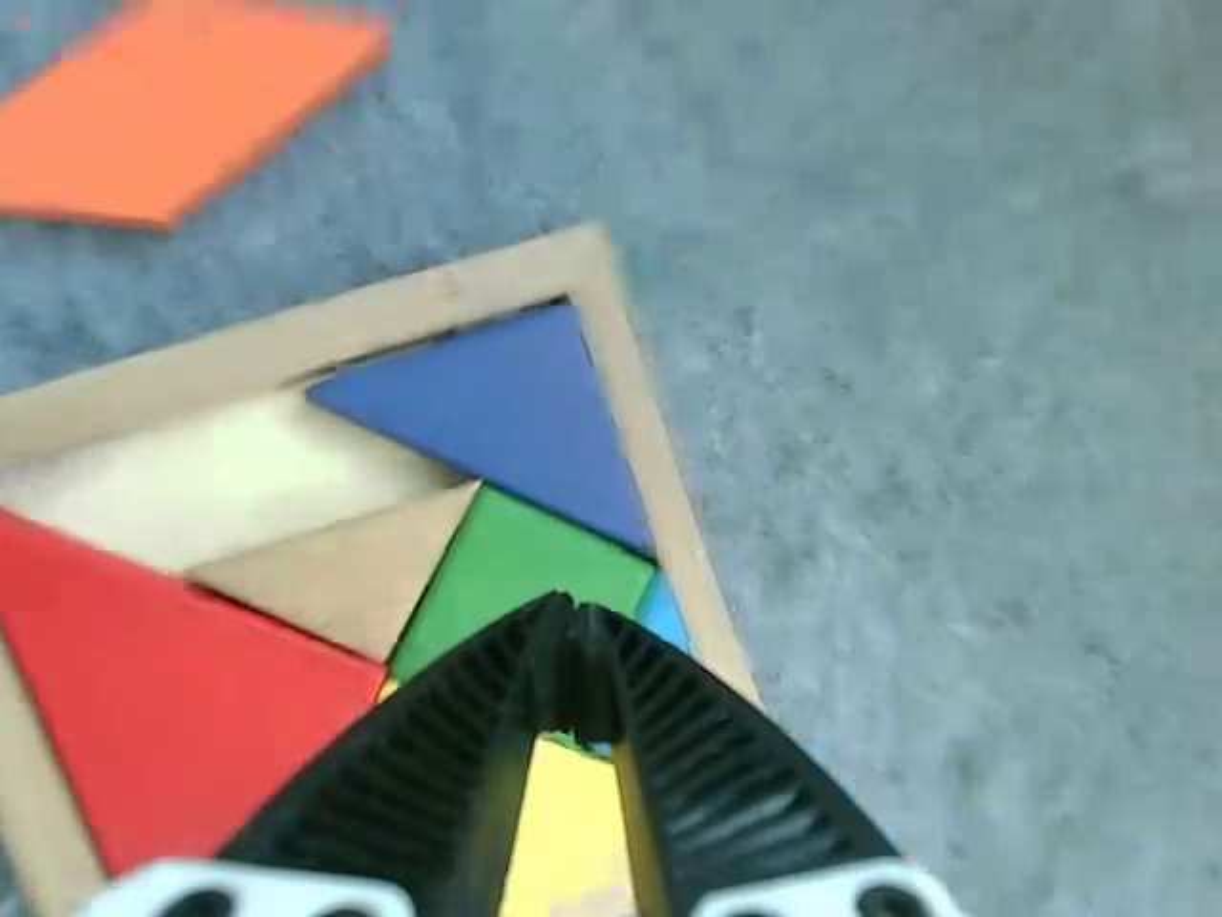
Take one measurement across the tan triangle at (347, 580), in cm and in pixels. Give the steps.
Real span ≈ 2.4 cm
Opposite edges: (331, 526), (371, 656)
Span in pixels = √((371 − 331)² + (656 − 526)²) = 136 px
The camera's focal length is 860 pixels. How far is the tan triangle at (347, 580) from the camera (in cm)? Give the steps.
Distance = focal length × real span ÷ span in pixels = 860 × 2.4 ÷ 136 = 15.2 cm
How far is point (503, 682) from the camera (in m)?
0.106
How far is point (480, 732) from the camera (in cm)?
9.8
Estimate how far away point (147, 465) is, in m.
0.144
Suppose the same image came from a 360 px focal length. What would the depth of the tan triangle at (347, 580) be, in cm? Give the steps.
Distance = focal length × real span ÷ span in pixels = 360 × 2.4 ÷ 136 = 6.4 cm
